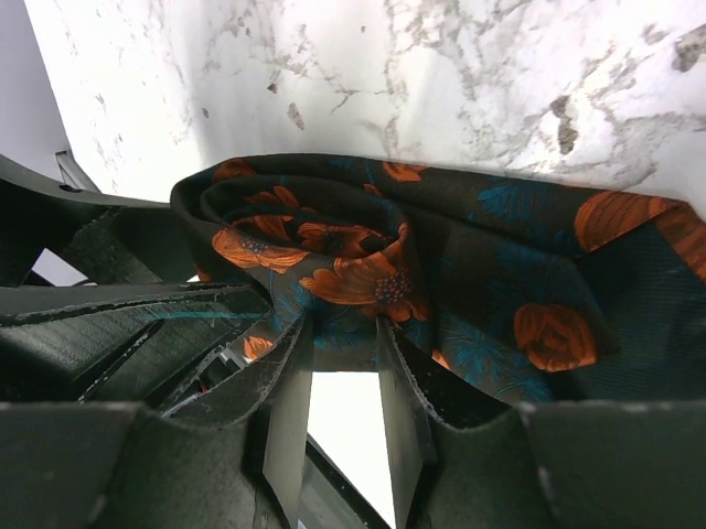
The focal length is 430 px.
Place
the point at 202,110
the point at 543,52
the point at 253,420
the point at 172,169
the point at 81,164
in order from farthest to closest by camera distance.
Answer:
the point at 81,164, the point at 172,169, the point at 202,110, the point at 543,52, the point at 253,420

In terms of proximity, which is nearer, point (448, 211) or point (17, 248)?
point (448, 211)

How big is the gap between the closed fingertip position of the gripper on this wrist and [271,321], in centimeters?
2.8

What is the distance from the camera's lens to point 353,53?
136 millimetres

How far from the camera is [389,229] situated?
5.62 inches

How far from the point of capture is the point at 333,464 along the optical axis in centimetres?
29.4

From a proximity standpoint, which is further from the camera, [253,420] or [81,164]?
[81,164]

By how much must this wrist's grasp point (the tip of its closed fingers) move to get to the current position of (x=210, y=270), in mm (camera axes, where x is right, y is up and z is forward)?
(-49, 19, 8)

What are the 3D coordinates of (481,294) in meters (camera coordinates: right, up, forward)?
(0.039, -0.009, 0.127)

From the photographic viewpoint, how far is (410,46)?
12.0 centimetres

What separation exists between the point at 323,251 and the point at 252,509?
0.093 metres

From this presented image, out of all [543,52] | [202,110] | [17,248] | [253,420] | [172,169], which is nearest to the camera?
[253,420]

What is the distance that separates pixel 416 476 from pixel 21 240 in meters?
0.197

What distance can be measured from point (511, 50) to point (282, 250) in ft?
0.271

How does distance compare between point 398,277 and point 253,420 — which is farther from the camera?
point 398,277

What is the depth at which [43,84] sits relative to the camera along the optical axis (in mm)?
465

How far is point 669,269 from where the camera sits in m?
0.093

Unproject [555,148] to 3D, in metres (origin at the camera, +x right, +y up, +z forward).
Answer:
(0.050, 0.028, 0.104)

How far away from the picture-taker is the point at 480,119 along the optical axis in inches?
4.51

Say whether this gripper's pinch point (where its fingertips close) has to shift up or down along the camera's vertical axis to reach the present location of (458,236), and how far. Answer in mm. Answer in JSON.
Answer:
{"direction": "up", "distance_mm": 29}

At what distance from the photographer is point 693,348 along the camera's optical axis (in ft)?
0.306

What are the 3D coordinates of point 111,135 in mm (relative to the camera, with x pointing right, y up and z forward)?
(-189, 103, 337)

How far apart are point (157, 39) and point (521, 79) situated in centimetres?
20.0

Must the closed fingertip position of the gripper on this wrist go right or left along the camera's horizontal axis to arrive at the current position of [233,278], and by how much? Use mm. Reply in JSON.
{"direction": "left", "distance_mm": 40}

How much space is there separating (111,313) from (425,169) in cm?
10.6

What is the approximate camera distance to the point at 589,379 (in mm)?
113

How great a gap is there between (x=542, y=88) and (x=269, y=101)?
112mm
